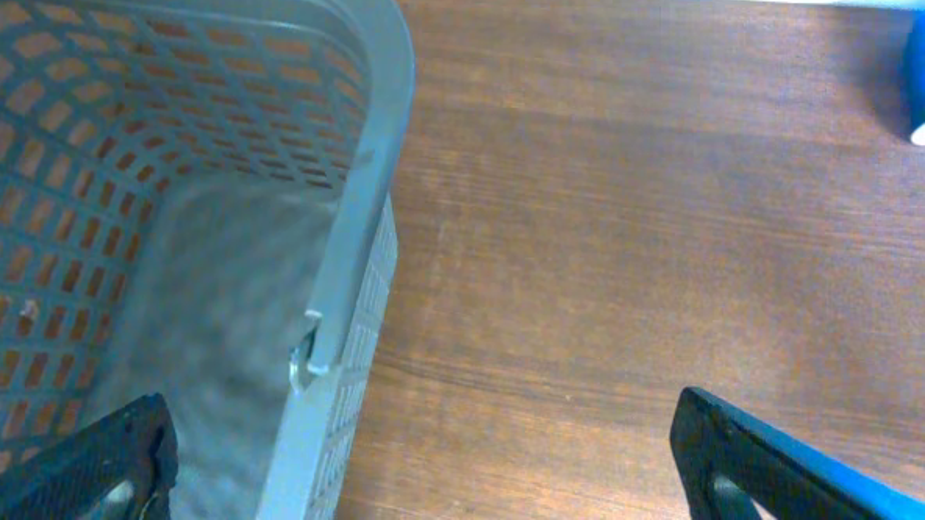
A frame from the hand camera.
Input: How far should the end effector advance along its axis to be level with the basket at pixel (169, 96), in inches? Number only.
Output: 11.3
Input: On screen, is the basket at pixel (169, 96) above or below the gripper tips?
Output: above
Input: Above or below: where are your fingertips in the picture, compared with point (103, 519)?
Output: above
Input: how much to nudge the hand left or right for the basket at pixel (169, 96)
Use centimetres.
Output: 17.9 to the left
